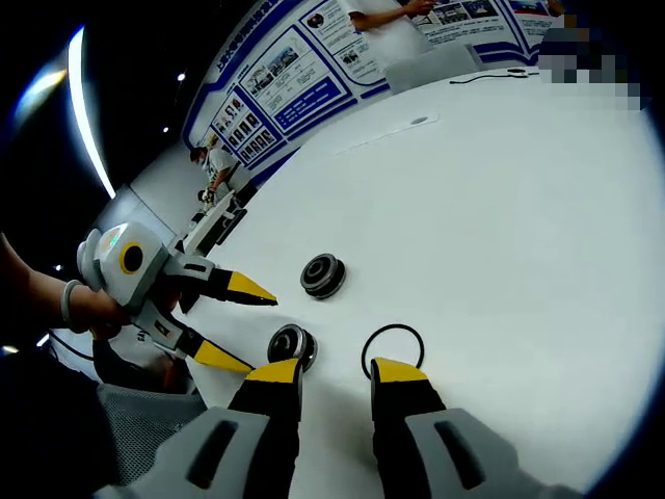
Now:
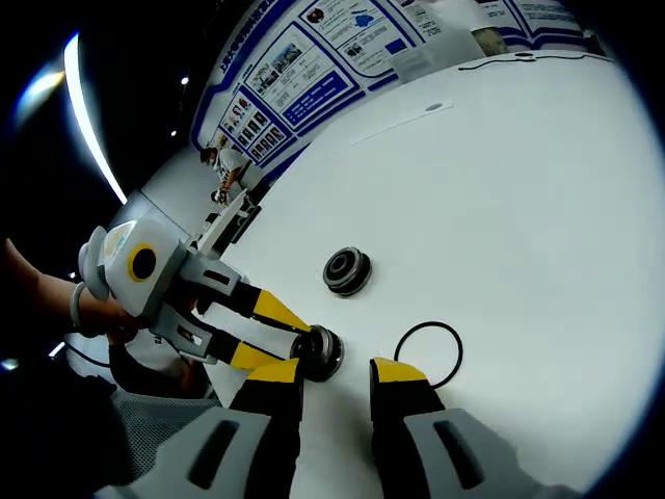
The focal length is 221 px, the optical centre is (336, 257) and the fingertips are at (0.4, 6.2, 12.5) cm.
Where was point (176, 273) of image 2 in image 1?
[160, 271]
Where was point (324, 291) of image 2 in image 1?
[301, 294]
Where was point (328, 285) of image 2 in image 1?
[305, 288]
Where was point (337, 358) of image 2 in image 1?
[309, 355]
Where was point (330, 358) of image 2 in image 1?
[303, 356]
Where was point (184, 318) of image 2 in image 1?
[162, 316]
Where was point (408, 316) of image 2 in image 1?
[377, 318]
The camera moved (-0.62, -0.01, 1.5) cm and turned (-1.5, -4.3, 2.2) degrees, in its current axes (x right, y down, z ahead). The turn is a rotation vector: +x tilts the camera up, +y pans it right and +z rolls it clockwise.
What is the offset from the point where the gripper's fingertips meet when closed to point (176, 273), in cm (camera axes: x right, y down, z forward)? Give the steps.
Same point in image 1: (160, 271)
Lens distortion: too large to triangulate
Depth ≈ 15.0 cm
Right of the camera ≈ -13.6 cm
Down from the camera ≈ 1.4 cm
From the fingertips = (right, down, depth) - fingertips = (-13.6, 1.4, 15.0) - (0.4, 6.2, 12.5) = (-14.0, -4.8, 2.5) cm
Would closing now pinch that exact spot? no
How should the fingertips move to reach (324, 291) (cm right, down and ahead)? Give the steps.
Same point in image 1: (301, 294)
Lens distortion: small
Without the rotation = (301, 294) rotated by (1.5, 4.3, -2.2) degrees = (319, 289)
Parallax in x = 319 - 324 = -5 px, too small to triangulate
Depth ≈ 21.4 cm
Right of the camera = (x - centre x) · depth / focal length = (324 - 336) · 21.4 / 221 = -1.2 cm
Down from the camera = (y - centre y) · depth / focal length = (291 - 257) · 21.4 / 221 = 3.3 cm
From the fingertips = (right, down, depth) - fingertips = (-1.2, 3.3, 21.4) - (0.4, 6.2, 12.5) = (-1.6, -2.9, 8.9) cm
Would closing now pinch that exact spot? no
